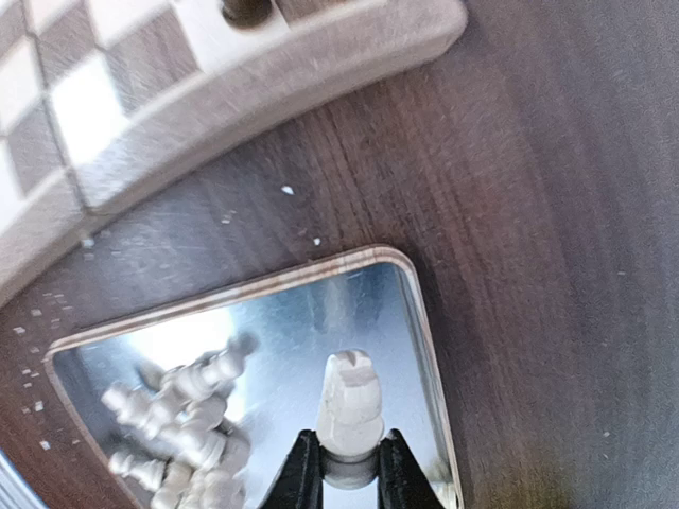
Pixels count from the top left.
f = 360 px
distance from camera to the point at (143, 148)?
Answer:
around 3.9 inches
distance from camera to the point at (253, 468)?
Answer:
around 5.9 inches
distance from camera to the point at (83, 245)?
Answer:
around 5.0 inches
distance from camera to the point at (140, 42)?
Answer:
around 3.6 inches
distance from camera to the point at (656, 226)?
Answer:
around 5.5 inches
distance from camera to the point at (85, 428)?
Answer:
around 5.6 inches
